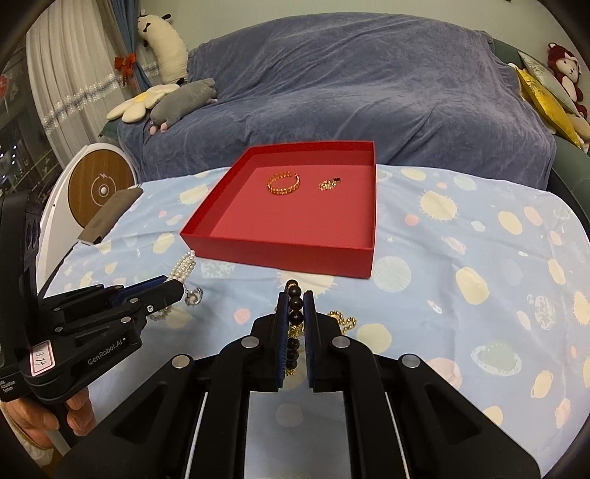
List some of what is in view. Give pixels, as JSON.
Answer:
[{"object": "dark round-bead bracelet", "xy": [293, 317]}]

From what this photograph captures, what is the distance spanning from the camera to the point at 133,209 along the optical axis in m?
0.45

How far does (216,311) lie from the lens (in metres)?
0.24

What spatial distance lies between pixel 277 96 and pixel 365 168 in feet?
2.58

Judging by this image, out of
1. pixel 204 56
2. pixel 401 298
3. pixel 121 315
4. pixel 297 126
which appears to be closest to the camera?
pixel 121 315

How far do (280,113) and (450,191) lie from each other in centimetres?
68.3

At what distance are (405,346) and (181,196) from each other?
46.0 centimetres

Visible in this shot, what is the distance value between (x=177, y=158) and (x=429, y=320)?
3.772 ft

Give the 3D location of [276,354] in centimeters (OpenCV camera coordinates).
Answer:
(-0.7, 4.1, 7.3)

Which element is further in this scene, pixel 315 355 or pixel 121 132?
pixel 121 132

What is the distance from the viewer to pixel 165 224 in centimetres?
37.2

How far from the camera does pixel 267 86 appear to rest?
3.314 ft

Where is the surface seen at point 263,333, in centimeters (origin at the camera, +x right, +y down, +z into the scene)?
(-1.3, 3.8, 8.7)

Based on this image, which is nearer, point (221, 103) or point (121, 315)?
point (121, 315)

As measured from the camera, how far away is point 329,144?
37.3cm

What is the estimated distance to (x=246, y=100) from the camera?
0.97 metres

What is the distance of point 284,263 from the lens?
0.25 metres

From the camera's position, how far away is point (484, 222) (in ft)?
0.82
